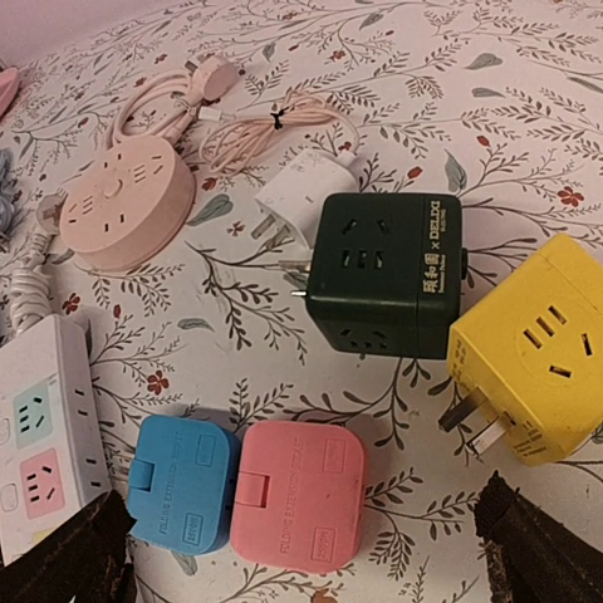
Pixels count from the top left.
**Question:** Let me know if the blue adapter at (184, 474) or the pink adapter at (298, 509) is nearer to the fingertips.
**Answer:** The pink adapter

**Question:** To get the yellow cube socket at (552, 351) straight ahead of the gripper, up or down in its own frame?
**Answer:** Up

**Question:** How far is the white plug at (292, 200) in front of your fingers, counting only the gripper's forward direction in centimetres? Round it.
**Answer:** 16 centimeters

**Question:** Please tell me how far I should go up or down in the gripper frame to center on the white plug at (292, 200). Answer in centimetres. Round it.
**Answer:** Up 4 centimeters

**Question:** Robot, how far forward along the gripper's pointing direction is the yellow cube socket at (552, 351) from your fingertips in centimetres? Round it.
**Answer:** 4 centimeters

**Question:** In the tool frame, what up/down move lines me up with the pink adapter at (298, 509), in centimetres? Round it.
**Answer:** Down 6 centimeters

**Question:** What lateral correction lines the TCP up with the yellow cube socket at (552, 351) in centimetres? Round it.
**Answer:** Right 8 centimeters

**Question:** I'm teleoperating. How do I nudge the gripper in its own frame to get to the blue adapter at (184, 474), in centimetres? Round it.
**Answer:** Left 5 centimeters; down 6 centimeters; forward 7 centimeters

